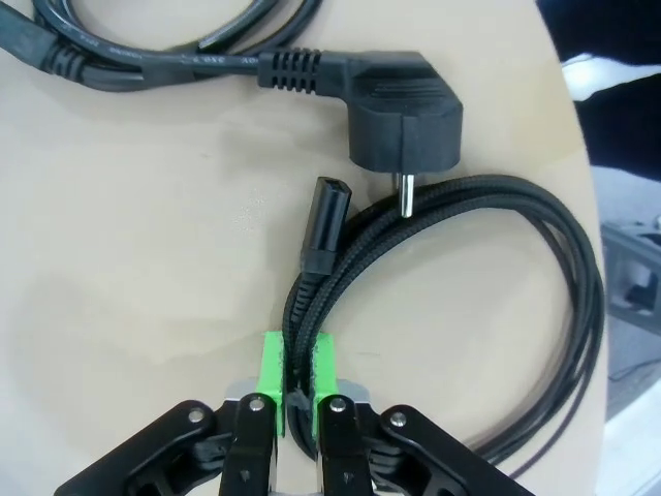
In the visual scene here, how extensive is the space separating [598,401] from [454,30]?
235 millimetres

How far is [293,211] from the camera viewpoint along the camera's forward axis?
0.138m

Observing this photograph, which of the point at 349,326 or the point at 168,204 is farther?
the point at 349,326

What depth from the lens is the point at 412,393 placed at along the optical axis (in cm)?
16.7

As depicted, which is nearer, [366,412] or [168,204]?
[366,412]

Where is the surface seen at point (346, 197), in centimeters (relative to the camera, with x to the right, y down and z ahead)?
(0.5, -1.9, 11.9)

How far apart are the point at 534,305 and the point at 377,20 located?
0.143 m

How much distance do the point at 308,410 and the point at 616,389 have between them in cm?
191.6

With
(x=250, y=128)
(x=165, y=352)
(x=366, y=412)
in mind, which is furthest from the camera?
(x=165, y=352)

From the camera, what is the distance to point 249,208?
13.6 centimetres

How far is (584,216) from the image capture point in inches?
5.95

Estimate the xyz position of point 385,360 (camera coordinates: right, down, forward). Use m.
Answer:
(0.024, 0.045, 0.160)

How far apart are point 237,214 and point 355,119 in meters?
0.057

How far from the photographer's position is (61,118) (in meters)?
0.118

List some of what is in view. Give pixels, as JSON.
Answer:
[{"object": "braided cord", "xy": [569, 237]}]

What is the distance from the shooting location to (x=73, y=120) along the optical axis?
119 millimetres

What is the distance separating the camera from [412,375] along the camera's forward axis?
16.4 cm

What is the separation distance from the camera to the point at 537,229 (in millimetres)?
150
